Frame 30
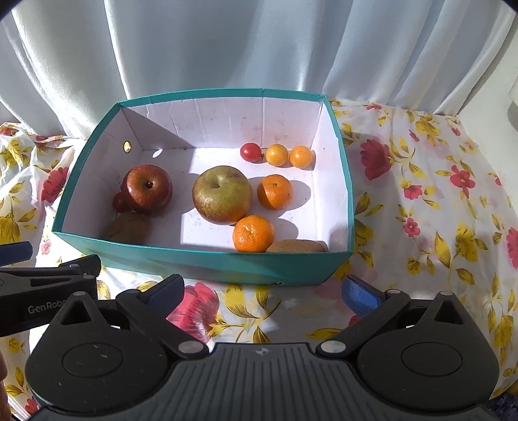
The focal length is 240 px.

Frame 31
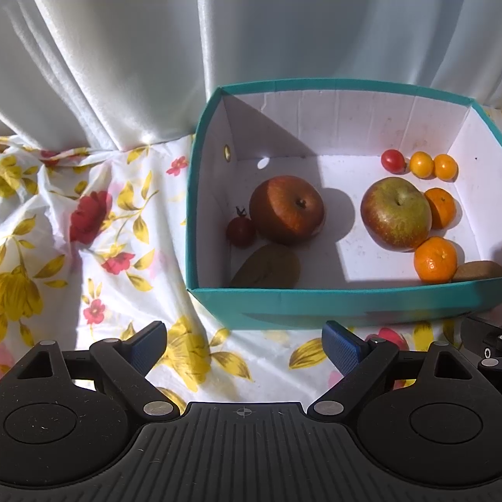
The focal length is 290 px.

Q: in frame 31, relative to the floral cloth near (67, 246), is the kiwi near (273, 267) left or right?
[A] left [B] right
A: [B] right
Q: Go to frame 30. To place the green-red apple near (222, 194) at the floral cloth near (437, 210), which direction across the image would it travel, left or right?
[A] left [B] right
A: [B] right
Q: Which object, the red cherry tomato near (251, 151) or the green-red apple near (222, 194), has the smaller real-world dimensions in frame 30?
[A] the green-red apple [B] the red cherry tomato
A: [B] the red cherry tomato
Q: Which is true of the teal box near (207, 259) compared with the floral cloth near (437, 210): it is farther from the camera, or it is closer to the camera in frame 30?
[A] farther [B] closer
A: [B] closer
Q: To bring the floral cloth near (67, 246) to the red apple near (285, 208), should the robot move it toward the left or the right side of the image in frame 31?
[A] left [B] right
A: [B] right
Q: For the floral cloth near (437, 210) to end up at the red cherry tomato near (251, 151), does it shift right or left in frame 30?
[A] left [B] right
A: [A] left
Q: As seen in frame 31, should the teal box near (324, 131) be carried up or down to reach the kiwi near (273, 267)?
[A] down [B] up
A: [A] down
